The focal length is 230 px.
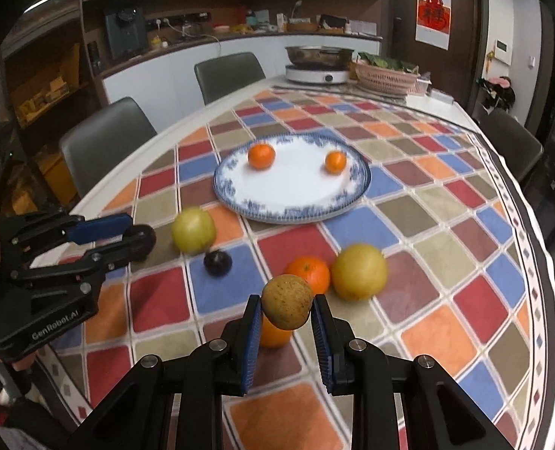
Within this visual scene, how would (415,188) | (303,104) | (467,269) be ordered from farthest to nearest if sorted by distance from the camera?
(303,104)
(415,188)
(467,269)

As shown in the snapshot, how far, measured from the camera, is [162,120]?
0.992 m

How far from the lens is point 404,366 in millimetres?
60

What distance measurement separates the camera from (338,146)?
1.166 feet

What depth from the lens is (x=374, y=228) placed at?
0.247m

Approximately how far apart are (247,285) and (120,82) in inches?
41.86

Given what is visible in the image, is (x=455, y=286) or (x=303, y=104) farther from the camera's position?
(x=303, y=104)

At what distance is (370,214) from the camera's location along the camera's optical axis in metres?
0.262

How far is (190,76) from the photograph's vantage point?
3.332 feet

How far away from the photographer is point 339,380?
58 mm

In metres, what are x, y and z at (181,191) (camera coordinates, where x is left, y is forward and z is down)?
(0.143, 0.323, -0.052)

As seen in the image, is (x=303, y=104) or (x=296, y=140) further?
(x=303, y=104)

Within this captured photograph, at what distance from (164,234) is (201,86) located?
792 mm

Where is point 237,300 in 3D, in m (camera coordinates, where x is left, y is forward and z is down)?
(0.036, 0.200, 0.068)

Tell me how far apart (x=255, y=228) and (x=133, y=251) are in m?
0.145

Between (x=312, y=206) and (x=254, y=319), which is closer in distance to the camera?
(x=254, y=319)

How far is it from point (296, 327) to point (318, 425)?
9.6 cm

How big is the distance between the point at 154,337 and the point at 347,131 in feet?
1.507

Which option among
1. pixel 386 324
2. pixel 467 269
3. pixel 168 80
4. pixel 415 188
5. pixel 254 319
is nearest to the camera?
pixel 254 319

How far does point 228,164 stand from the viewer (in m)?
0.339

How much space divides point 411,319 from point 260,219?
183mm

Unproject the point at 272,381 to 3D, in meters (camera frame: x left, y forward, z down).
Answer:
(0.005, 0.148, 0.119)

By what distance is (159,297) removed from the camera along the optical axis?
0.672ft
